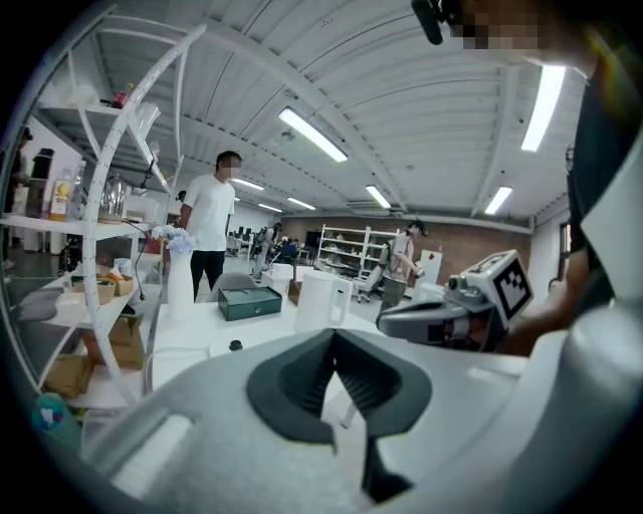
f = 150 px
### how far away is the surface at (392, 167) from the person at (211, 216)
307 centimeters

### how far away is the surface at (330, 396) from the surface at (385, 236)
491 centimeters

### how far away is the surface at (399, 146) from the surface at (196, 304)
297 centimeters

